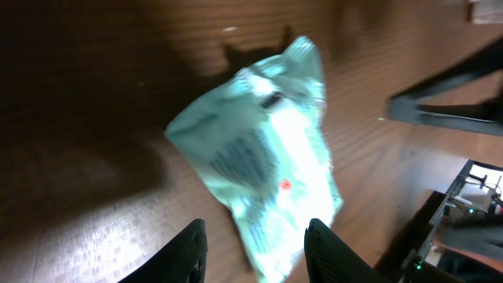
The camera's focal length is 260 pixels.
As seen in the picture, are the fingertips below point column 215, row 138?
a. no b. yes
b
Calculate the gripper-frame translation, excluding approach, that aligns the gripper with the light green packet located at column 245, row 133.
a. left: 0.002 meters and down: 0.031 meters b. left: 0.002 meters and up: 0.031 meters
b
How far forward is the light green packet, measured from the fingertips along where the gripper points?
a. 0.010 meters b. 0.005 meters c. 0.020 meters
c
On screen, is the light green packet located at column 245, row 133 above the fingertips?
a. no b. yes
b
